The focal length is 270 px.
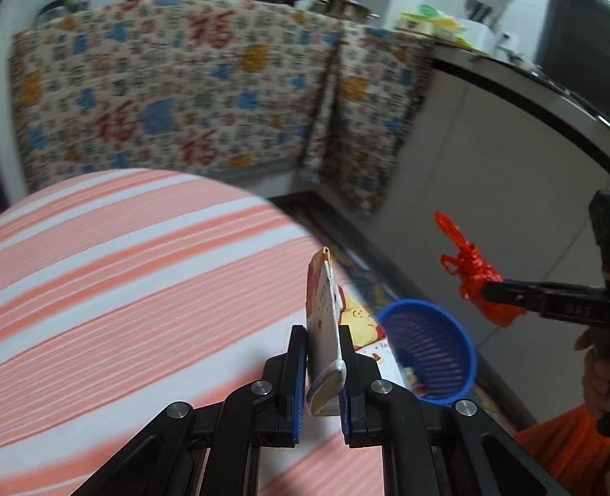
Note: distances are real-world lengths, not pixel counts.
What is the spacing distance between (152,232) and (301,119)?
70.7 centimetres

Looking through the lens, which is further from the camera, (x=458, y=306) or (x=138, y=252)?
(x=458, y=306)

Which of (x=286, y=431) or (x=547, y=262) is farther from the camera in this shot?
(x=547, y=262)

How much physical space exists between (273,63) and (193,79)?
0.229 metres

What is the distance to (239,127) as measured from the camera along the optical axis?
73.8cm

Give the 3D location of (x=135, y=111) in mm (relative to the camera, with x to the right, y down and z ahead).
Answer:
(-421, -343, 521)

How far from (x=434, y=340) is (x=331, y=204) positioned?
64.8cm

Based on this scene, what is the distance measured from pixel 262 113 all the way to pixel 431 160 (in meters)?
0.503

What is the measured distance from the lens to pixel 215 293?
247 mm

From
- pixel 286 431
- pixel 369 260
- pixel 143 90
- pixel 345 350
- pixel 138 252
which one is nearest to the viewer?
pixel 286 431

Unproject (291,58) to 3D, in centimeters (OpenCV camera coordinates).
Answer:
(-4.6, -55.0, 65.8)

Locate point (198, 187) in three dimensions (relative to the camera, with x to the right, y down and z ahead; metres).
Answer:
(-0.156, -0.090, 0.374)

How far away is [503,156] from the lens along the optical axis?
48.1 cm

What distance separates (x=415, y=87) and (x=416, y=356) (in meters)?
0.707

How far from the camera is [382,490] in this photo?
0.445 ft

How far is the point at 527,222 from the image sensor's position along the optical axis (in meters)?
0.469

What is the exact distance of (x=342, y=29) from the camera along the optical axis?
0.645 metres

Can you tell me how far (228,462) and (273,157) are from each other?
922 mm

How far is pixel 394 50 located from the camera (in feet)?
1.924

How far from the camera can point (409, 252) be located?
80.6 cm

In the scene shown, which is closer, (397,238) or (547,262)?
(547,262)

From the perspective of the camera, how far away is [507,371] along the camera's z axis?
56.6 centimetres

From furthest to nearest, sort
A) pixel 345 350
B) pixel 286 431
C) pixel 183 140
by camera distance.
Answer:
pixel 183 140 → pixel 345 350 → pixel 286 431
